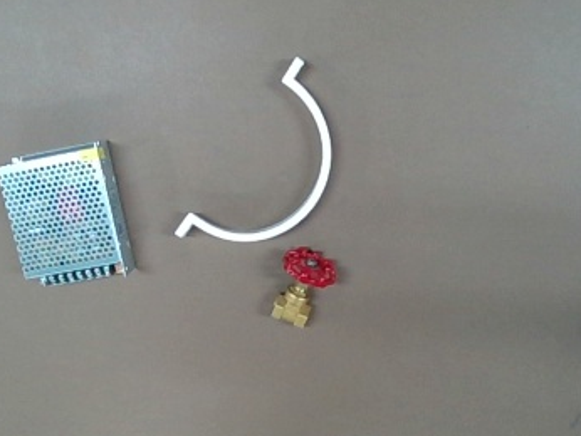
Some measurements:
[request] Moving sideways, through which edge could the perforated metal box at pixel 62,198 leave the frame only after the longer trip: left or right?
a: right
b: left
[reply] a
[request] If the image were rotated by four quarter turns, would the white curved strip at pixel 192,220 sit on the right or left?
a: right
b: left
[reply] b
